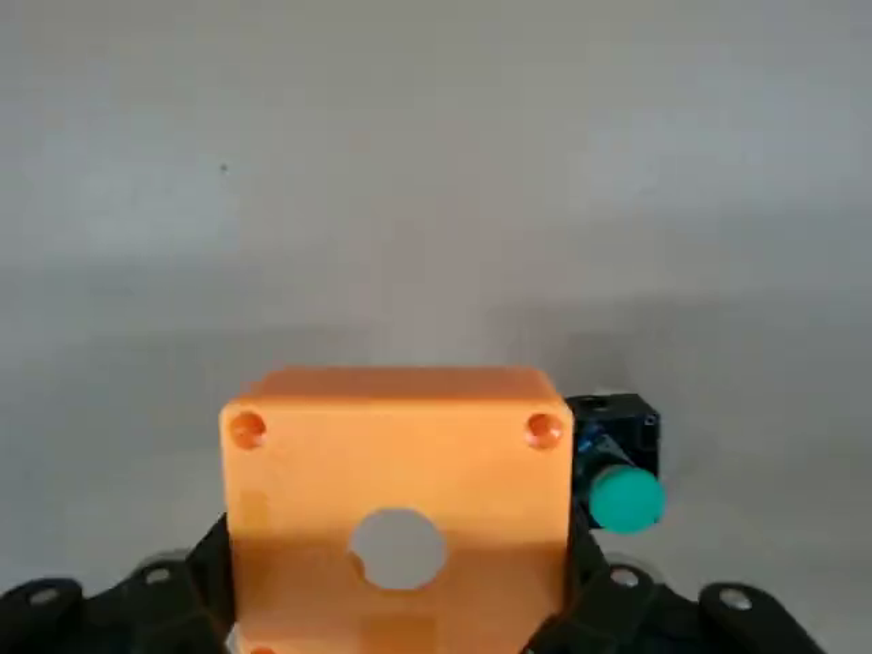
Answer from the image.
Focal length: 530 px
the green button at (628,497) left or right of hand	right
the orange box at (329,446) vertical alignment error from the gripper's centerline, hand camera (millimetres; positive means up)	+32
TCP to the green button at (628,497) along tool axis (millimetres)	113
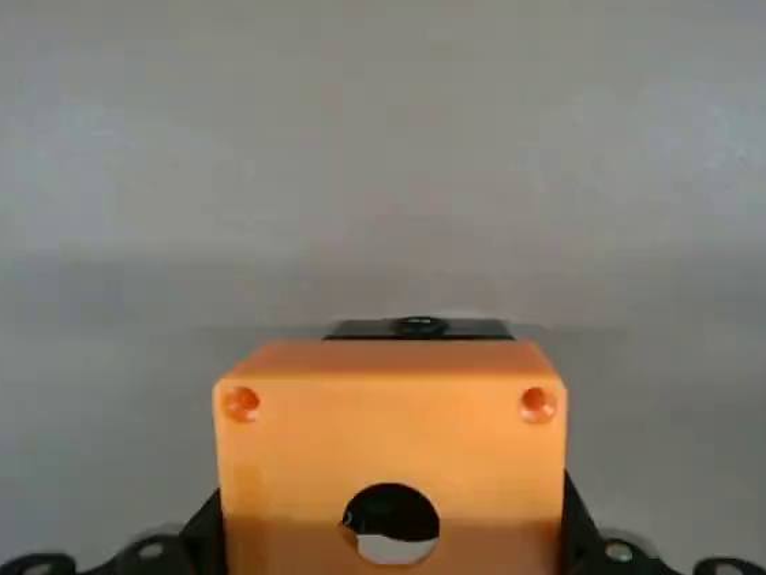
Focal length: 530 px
the orange box at (459,421) left or right of hand	right
the orange box at (459,421) vertical alignment error from the gripper's centerline, hand camera (millimetres; positive means up)	+32
